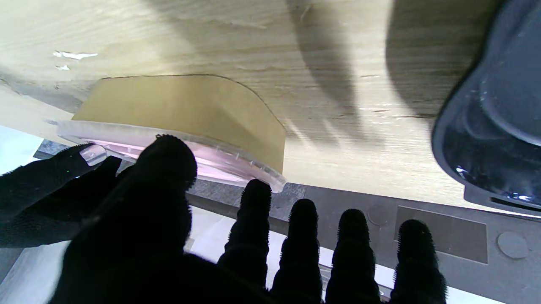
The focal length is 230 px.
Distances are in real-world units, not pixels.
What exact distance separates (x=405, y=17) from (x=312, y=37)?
0.03m

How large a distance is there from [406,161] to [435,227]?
9.26 inches

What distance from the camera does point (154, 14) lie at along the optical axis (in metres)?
0.10

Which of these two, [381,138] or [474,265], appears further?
[474,265]

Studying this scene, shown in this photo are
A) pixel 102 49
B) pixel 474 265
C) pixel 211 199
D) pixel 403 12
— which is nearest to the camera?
pixel 403 12

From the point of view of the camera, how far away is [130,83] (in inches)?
5.87

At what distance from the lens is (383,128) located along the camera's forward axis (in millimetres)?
143

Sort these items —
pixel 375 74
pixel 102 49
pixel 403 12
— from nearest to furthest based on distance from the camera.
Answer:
pixel 403 12, pixel 375 74, pixel 102 49

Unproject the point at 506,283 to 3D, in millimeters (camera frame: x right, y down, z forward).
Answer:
(305, 170, 296)

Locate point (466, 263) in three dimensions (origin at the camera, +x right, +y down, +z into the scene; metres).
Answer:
(0.266, 0.152, 0.318)

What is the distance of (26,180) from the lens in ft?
0.52

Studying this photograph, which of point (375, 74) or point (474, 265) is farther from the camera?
point (474, 265)

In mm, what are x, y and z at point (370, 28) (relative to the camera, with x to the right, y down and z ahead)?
(33, -43, 79)

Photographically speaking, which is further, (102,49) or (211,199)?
(211,199)

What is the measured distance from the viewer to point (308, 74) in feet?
0.36

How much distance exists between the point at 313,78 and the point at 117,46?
106mm

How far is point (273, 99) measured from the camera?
13.8 cm

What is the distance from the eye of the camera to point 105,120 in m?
0.14

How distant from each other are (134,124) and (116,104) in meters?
0.03

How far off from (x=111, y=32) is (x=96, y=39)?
1.6 cm

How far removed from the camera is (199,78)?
0.429 feet

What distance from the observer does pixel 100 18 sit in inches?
4.11
